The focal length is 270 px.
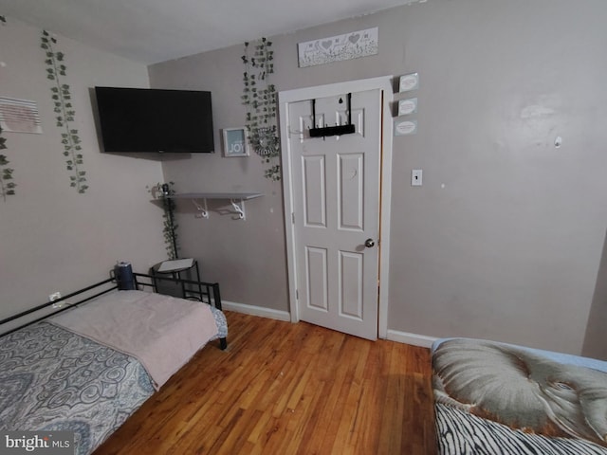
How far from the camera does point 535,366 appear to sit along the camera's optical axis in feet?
3.98

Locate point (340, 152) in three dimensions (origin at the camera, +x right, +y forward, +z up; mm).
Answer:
(301, 2156, 605)

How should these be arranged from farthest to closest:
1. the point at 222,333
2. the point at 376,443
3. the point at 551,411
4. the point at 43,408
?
the point at 222,333, the point at 376,443, the point at 43,408, the point at 551,411

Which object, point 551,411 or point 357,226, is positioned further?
point 357,226

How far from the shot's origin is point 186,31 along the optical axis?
6.81ft

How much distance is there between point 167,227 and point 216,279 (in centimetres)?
79

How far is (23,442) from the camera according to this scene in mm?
1131

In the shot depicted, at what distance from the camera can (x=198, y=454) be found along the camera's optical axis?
1.46 m

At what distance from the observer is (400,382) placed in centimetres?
189

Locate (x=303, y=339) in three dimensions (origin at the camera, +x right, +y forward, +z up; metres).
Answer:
(0.00, 2.42, -1.01)

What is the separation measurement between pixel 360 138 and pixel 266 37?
45.4 inches

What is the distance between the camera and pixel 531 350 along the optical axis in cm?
135

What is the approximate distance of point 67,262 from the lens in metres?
2.16

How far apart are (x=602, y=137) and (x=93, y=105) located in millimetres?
3649

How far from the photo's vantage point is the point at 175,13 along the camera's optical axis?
5.99 feet

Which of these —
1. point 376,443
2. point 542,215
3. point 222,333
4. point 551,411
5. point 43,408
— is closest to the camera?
point 551,411

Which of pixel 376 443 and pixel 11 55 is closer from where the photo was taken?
pixel 376 443

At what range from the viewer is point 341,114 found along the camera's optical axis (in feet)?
6.86

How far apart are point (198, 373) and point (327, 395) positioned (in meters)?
0.99

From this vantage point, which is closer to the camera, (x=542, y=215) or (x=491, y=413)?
(x=491, y=413)

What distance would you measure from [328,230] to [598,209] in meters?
1.75

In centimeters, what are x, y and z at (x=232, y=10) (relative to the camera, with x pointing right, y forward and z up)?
(-48, 182, 147)

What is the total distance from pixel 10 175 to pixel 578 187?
3.70 m
